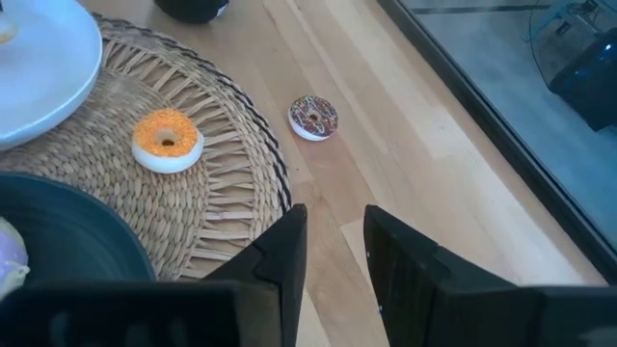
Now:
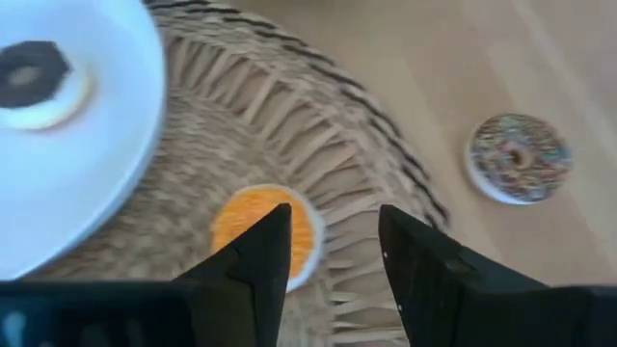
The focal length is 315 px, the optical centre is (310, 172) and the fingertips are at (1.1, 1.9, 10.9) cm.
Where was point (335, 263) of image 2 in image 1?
[210, 163]
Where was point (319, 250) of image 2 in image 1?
[200, 150]
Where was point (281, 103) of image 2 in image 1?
[179, 83]
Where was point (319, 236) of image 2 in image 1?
[201, 143]
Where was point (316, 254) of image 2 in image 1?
[198, 151]
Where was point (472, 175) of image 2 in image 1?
[291, 124]
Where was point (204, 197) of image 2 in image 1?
[124, 126]
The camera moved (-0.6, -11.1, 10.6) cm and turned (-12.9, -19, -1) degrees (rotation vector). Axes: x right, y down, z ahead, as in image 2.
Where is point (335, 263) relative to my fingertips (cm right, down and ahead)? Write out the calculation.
Same point in image 1: (210, 163)
Lens distortion: small
Corrected for the turn = (210, 163) rotated by (12.9, 19, 1) degrees = (317, 91)
Parallax in y = 91 - 263 = -172 px
Pixels from centre = 91 - 172 = -81 px
Depth = (focal length * move down - pixels from centre * move ahead) / parallax = (315 * (-11.1) - (-81) * 10.6) / (-172) = (-3496.5 - (-858.6)) / (-172) = -2637.9 / (-172) = 15.3 cm
Right of the camera = (x - centre x) * depth / focal length = (335 - 310) * 15.3 / 315 = 1.2 cm
Down from the camera = (y - centre y) * depth / focal length = (263 - 172) * 15.3 / 315 = 4.4 cm
Offset = (right, down, depth) - fingertips = (1.2, 4.4, 15.3) - (1.1, 1.9, 10.9) = (0.1, 2.5, 4.4) cm
Between the fingers? no
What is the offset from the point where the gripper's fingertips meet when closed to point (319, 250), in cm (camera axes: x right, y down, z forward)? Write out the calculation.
Same point in image 1: (200, 150)
Lens distortion: small
Corrected for the turn = (200, 150) rotated by (12.9, 19, 1) degrees = (308, 78)
Parallax in y = 78 - 250 = -172 px
Pixels from centre = 78 - 172 = -94 px
Depth = (focal length * move down - pixels from centre * move ahead) / parallax = (315 * (-11.1) - (-94) * 10.6) / (-172) = (-3496.5 - (-996.4)) / (-172) = -2500.1 / (-172) = 14.5 cm
Right of the camera = (x - centre x) * depth / focal length = (319 - 310) * 14.5 / 315 = 0.4 cm
Down from the camera = (y - centre y) * depth / focal length = (250 - 172) * 14.5 / 315 = 3.6 cm
Offset = (right, down, depth) - fingertips = (0.4, 3.6, 14.5) - (1.1, 1.9, 10.9) = (-0.7, 1.7, 3.6) cm
Between the fingers? no
